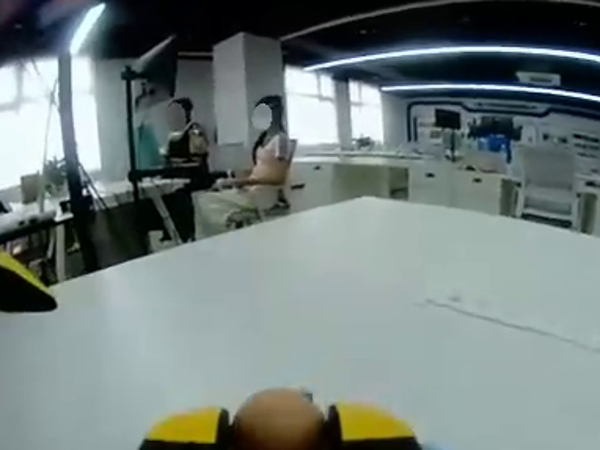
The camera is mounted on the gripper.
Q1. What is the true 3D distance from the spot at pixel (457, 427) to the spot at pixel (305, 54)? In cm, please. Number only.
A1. 576.4

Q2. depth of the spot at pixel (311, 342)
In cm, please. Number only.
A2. 29.4

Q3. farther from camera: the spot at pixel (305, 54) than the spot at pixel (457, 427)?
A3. yep

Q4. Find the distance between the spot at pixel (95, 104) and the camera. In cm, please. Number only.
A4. 360.8

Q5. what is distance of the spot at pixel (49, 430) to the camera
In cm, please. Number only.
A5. 15.7

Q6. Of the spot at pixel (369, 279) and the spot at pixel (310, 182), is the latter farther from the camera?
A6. yep

